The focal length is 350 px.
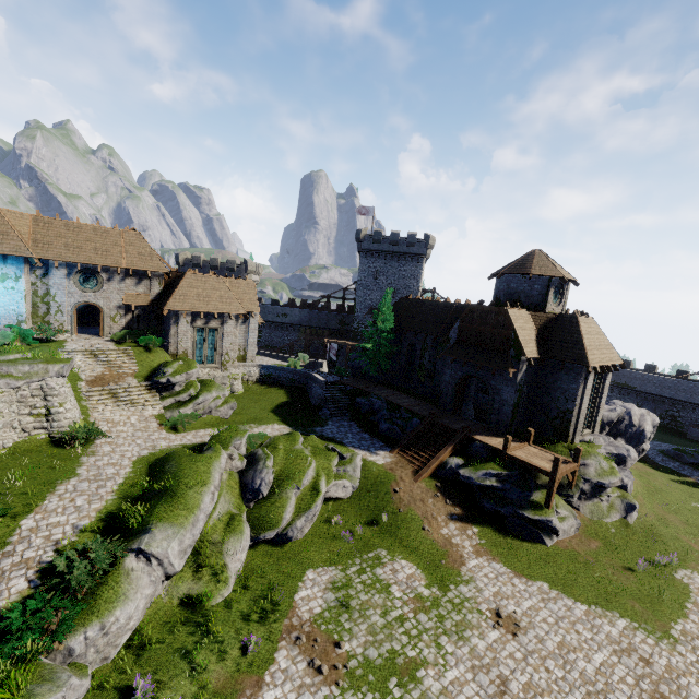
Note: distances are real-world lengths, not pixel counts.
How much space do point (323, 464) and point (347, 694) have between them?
11199mm

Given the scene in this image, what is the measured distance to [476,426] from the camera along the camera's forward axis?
2636cm

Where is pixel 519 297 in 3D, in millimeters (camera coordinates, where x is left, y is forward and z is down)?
(-13363, 27500, -4082)

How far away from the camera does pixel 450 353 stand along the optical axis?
27.9m

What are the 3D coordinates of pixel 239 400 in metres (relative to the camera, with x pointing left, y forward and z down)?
(10.18, 32.41, 4.71)

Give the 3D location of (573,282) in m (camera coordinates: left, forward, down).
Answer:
(-17.91, 27.89, -5.36)

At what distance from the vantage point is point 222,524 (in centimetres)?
1645

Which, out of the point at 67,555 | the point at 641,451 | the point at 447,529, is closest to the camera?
the point at 67,555

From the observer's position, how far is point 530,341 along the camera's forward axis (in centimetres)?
2498

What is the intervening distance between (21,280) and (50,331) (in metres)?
3.87

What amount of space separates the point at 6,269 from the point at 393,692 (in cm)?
3167

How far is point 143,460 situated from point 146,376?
32.6 feet

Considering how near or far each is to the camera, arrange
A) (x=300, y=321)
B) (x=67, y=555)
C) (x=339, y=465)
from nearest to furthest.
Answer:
(x=67, y=555), (x=339, y=465), (x=300, y=321)

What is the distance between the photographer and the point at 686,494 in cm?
2830

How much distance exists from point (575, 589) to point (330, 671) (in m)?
12.5

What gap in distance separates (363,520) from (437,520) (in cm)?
429

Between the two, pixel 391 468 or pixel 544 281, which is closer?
pixel 391 468

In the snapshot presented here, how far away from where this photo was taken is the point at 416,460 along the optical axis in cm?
2398

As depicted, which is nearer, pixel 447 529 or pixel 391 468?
pixel 447 529

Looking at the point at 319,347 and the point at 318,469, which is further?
the point at 319,347

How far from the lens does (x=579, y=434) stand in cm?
2509

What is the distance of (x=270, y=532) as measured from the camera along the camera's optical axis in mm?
17047

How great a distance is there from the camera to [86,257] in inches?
1093
